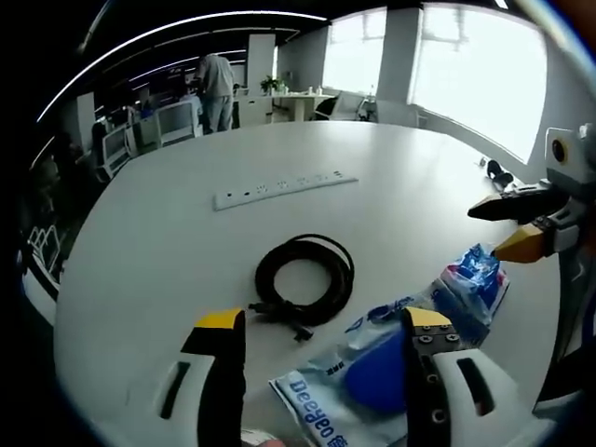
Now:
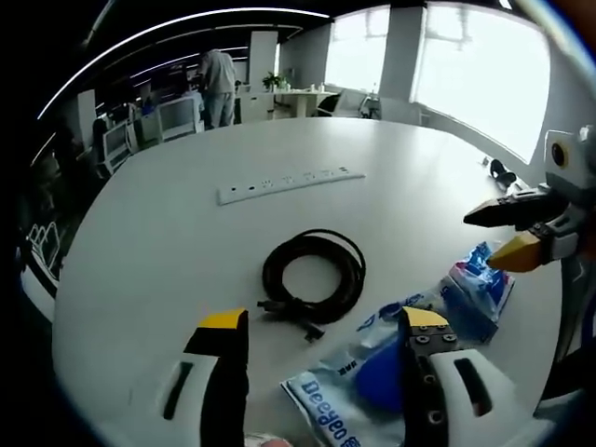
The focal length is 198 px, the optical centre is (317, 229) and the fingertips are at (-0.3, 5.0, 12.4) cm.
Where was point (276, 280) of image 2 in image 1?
[268, 284]
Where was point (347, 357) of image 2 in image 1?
[336, 357]
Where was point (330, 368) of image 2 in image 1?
[318, 368]
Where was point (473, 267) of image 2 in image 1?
[465, 270]
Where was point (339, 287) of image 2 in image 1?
[328, 290]
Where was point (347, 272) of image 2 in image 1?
[337, 275]
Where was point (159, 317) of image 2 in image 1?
[157, 319]
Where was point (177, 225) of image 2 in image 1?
[175, 230]
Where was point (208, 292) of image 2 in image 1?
[203, 295]
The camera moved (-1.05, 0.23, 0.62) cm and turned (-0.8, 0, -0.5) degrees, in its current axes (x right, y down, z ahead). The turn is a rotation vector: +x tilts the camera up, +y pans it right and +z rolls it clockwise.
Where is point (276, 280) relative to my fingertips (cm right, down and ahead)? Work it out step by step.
Match in image 1: (268, 284)
Lens distortion: small
With the camera's turn undone = (268, 284) rotated by (0.8, 0, 0.5) degrees = (268, 281)
Shift in x = 268 - 276 = -8 px, too small to triangulate
Depth ~ 19.4 cm
Right of the camera ~ -4.2 cm
Down from the camera ~ 5.3 cm
From the fingertips = (right, down, depth) - fingertips = (-4.2, 5.3, 19.4) - (-0.3, 5.0, 12.4) = (-3.9, 0.3, 7.0) cm
Between the fingers? no
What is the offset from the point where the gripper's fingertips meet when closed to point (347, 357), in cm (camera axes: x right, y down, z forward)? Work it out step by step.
Match in image 1: (336, 357)
Lens distortion: too large to triangulate
Depth ~ 13.9 cm
Right of the camera ~ 2.6 cm
Down from the camera ~ 10.7 cm
From the fingertips = (right, down, depth) - fingertips = (2.6, 10.7, 13.9) - (-0.3, 5.0, 12.4) = (2.9, 5.7, 1.5) cm
Between the fingers? no
